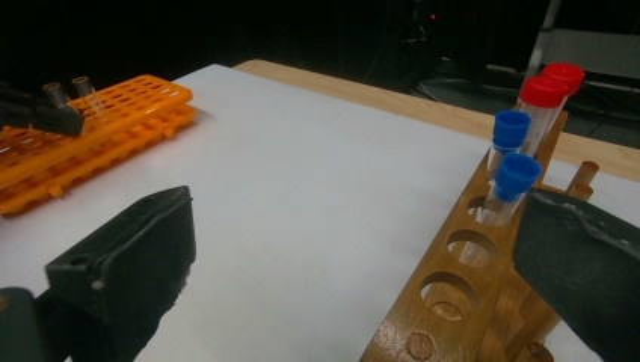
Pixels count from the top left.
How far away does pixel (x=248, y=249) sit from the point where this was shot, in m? 0.276 m or so.
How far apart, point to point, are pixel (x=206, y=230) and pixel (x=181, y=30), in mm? I get 1088 mm.
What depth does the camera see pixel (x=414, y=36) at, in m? The depth is 1.736 m.
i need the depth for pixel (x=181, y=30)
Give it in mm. Its depth is about 1144 mm.
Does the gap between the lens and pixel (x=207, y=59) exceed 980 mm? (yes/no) yes
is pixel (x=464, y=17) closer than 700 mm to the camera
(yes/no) no
